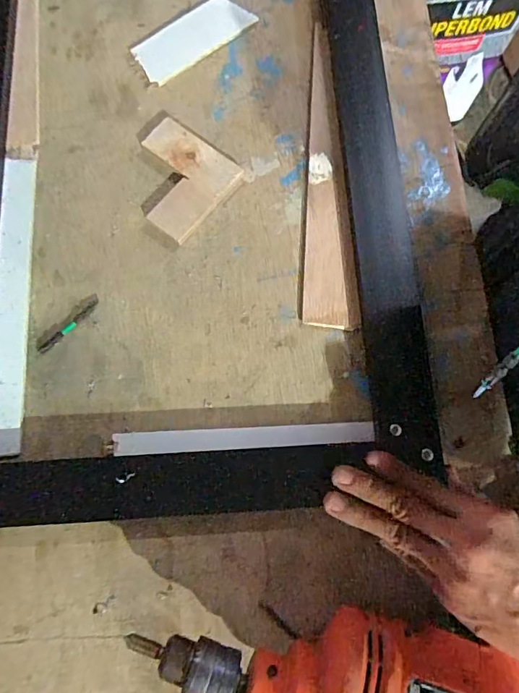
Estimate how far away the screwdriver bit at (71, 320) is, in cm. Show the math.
Endpoints: (37, 350), (98, 298)
Real size ≈ 6.7 cm
Size in the image = sqrt((98 - 37)^2 + (350 - 298)^2) = 80 px
Focal length ≈ 470 px
Distance = focal length * real size / size in the image = 470 * 6.7 / 80 = 39.4 cm
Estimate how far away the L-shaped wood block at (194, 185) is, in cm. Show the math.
Endpoints: (141, 140), (216, 207)
Real size ≈ 9.1 cm
Size in the image = sqrt((216 - 141)^2 + (207 - 140)^2) = 101 px
Distance = focal length * real size / size in the image = 470 * 9.1 / 101 = 42.3 cm
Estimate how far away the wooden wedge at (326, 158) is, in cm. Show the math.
Endpoints: (320, 23), (320, 326)
Real size ≈ 27.7 cm
Size in the image = 326 - 23 = 303 px
Distance = focal length * real size / size in the image = 470 * 27.7 / 303 = 43.0 cm
